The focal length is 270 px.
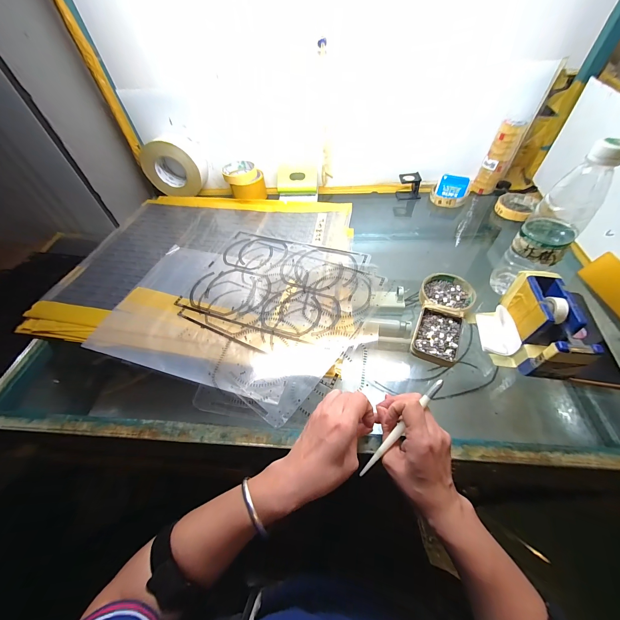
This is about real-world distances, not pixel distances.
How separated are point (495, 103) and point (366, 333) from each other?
0.625 metres

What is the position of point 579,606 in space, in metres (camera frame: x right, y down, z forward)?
(0.785, 0.863, 0.773)

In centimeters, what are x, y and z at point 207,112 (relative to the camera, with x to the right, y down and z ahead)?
(-25.4, -48.8, 65.6)

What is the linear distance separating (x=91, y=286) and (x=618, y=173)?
97.0cm

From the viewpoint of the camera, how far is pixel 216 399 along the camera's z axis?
0.356 metres

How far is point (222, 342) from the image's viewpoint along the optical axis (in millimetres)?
411

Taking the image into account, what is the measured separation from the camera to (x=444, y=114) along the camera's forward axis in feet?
2.134

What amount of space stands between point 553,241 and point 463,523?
40.8 centimetres

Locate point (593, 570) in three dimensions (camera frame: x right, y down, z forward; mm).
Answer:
(818, 752, 767)

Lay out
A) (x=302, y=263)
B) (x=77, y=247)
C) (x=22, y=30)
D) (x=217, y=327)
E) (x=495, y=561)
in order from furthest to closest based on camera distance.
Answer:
1. (x=77, y=247)
2. (x=22, y=30)
3. (x=302, y=263)
4. (x=217, y=327)
5. (x=495, y=561)

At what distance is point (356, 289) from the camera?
0.466m

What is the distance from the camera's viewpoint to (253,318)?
0.442 meters

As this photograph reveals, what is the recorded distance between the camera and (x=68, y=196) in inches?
38.17

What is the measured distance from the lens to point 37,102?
670mm

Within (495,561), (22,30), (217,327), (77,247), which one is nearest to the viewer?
(495,561)

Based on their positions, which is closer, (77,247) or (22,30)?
(22,30)

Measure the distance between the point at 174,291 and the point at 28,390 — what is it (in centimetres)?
28.2

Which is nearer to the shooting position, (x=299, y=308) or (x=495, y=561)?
(x=495, y=561)

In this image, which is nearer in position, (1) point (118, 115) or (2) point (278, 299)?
(2) point (278, 299)

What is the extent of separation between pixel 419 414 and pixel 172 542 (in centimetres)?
27.8

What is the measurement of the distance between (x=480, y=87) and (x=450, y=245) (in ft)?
1.222

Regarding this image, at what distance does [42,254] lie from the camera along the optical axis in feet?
3.139

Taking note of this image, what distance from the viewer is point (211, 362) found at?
38.8cm
